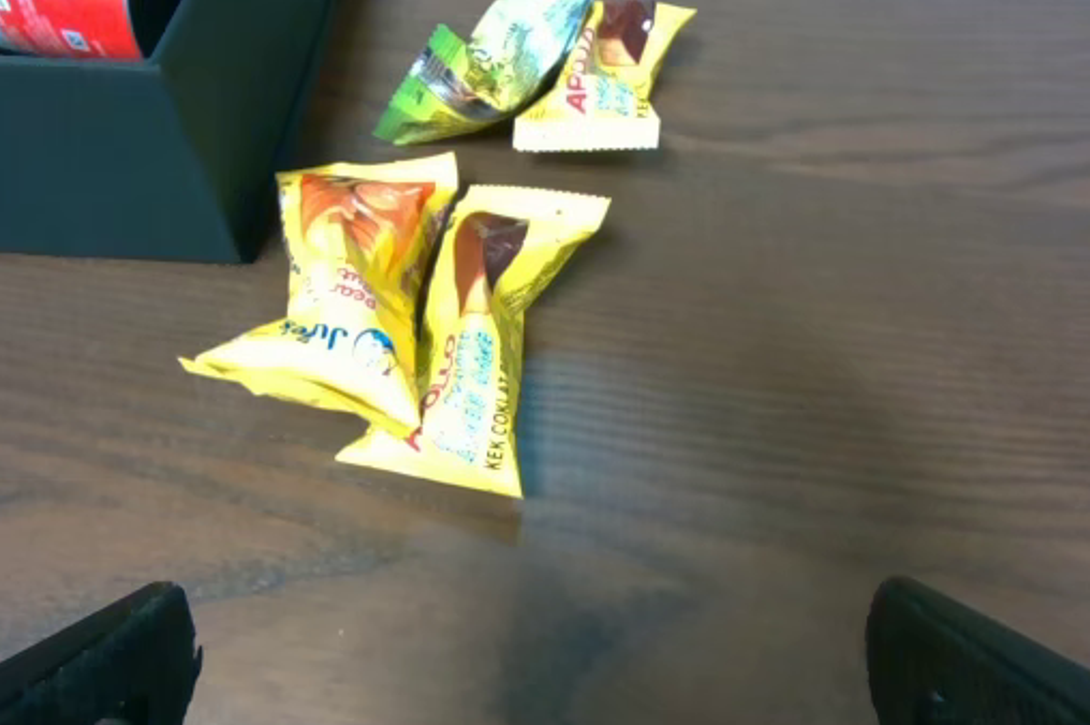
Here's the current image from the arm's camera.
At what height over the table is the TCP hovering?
9.2 cm
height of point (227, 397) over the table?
0.0 cm
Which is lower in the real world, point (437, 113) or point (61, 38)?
Point (437, 113)
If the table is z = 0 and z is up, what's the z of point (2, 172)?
3.8 cm
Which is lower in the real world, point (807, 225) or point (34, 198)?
Point (807, 225)
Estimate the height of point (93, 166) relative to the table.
4.3 cm
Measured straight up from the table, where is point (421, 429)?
1.9 cm
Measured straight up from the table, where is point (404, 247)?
2.7 cm
